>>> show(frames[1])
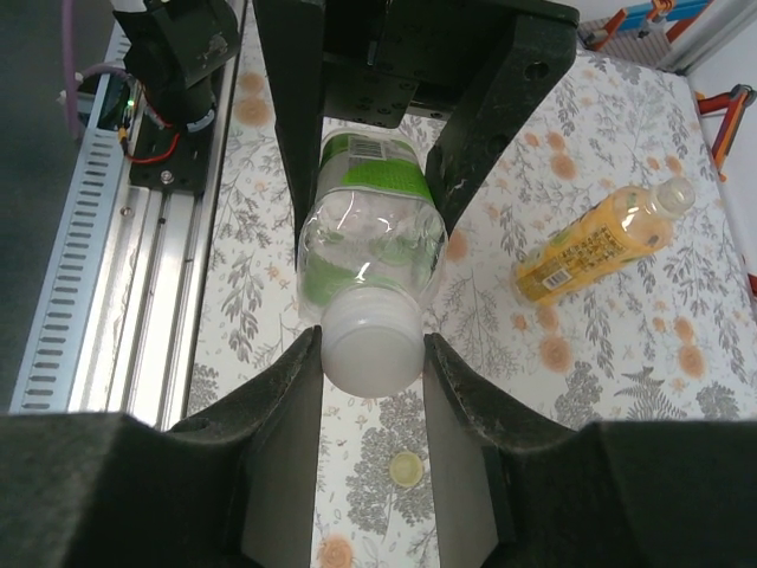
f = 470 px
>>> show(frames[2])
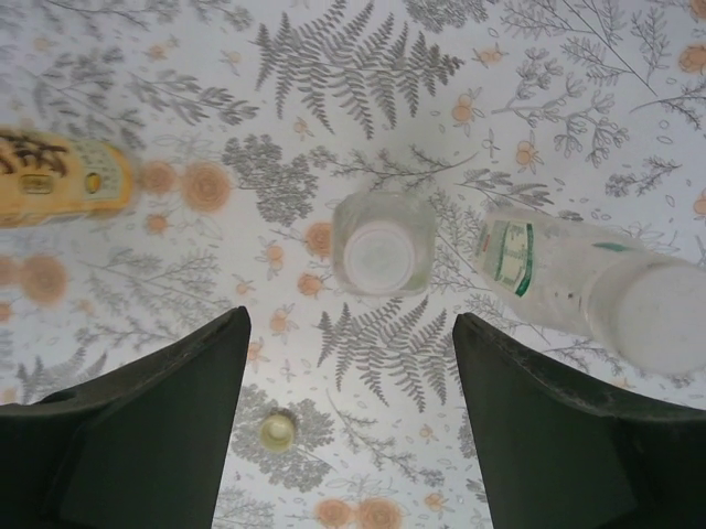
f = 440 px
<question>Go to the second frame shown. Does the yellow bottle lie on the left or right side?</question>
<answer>left</answer>
